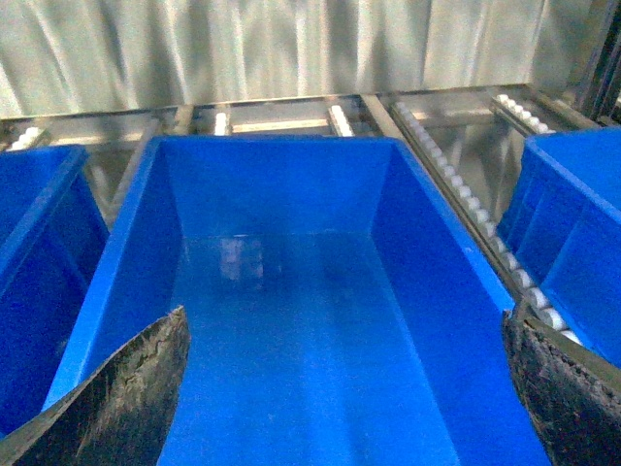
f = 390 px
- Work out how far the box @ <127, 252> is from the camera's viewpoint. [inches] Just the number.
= 14.9
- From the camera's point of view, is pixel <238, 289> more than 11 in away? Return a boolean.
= True
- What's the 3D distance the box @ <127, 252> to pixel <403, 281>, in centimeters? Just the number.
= 35.6
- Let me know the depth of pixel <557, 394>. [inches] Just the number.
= 3.1
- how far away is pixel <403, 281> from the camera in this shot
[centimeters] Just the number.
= 54.6
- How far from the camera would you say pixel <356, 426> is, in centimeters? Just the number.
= 40.7
